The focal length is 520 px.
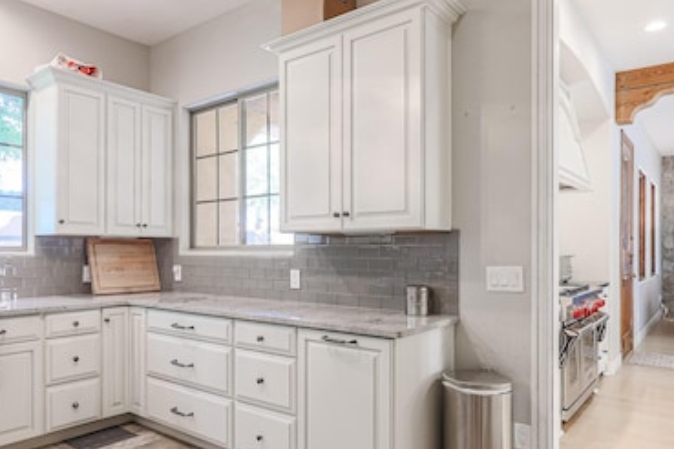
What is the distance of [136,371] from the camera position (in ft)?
11.1

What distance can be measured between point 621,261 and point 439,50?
432 centimetres

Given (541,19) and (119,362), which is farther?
(119,362)

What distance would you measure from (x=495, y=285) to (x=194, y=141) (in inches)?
108

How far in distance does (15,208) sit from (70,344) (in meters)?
1.20

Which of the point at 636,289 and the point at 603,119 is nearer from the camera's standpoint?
the point at 603,119

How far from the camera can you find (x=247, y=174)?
395 cm

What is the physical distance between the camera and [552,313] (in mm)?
2588

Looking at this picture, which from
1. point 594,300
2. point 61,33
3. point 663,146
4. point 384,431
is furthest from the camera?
point 663,146

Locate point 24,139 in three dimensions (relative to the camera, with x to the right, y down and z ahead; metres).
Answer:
(-2.35, -0.64, 3.65)

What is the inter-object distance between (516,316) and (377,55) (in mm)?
1471

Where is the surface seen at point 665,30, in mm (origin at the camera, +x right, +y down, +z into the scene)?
(2517, -1500, 4573)

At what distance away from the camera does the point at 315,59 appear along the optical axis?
9.76ft

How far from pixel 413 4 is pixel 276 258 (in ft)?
5.83

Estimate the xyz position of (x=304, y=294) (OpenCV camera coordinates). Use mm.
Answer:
(-237, 473, 3416)

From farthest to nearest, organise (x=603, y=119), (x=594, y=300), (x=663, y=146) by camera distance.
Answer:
(x=663, y=146)
(x=603, y=119)
(x=594, y=300)

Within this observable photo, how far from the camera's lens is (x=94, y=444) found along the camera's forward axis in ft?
10.0

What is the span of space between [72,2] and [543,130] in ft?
10.7

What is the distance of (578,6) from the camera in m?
4.07

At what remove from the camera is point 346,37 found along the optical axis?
113 inches

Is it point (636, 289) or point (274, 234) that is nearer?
point (274, 234)

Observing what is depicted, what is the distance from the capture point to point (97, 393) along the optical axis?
3239 mm

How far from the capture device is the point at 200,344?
303cm
